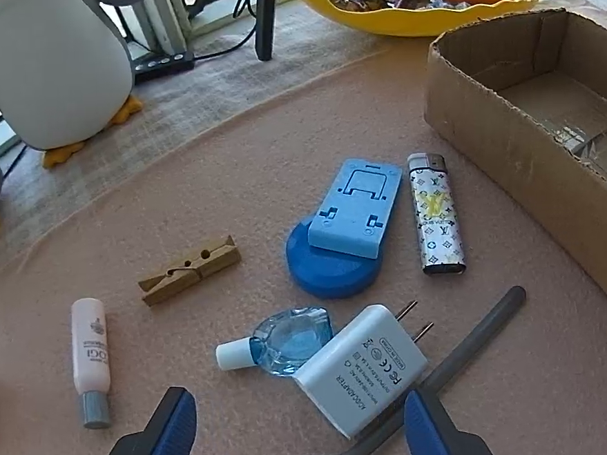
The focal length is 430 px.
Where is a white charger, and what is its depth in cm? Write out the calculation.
Location: (363, 369)
Opposite edges: (319, 409), (404, 331)
Size in pixels = √((404 − 319)² + (409 − 331)²) = 115 px
True size ≈ 4.7 cm
Distance from the camera = focal length × true size / size in pixels = 430 × 4.7 / 115 = 17.6 cm
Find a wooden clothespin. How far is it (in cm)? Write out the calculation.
Location: (188, 278)
Opposite edges: (141, 297), (237, 247)
Size in pixels = √((237 − 141)² + (297 − 247)²) = 108 px
True size ≈ 5.9 cm
Distance from the camera = focal length × true size / size in pixels = 430 × 5.9 / 108 = 23.5 cm
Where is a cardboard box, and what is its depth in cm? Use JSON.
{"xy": [570, 184], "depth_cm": 16.5}
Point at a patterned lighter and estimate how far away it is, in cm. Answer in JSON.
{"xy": [436, 215], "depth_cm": 21.6}
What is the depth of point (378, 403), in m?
0.16
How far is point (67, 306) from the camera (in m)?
0.24
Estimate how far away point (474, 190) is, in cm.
23.3
